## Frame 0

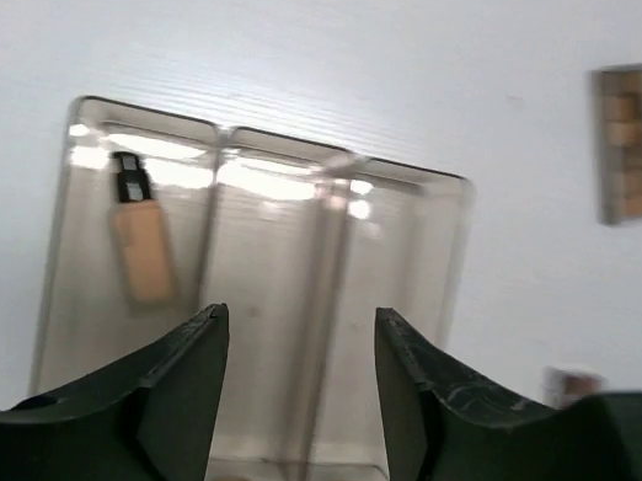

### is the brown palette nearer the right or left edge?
right

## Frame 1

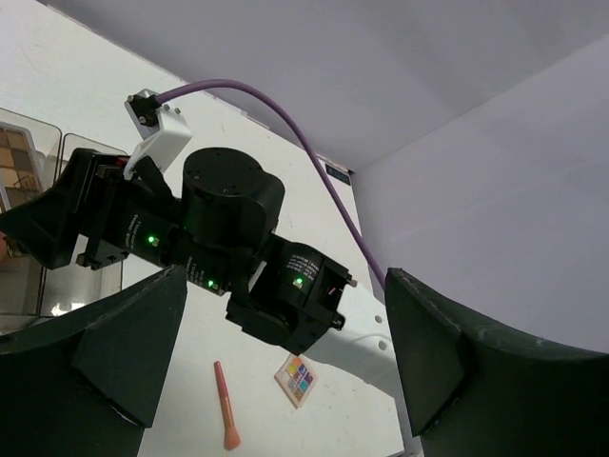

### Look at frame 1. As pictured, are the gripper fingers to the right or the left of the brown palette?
right

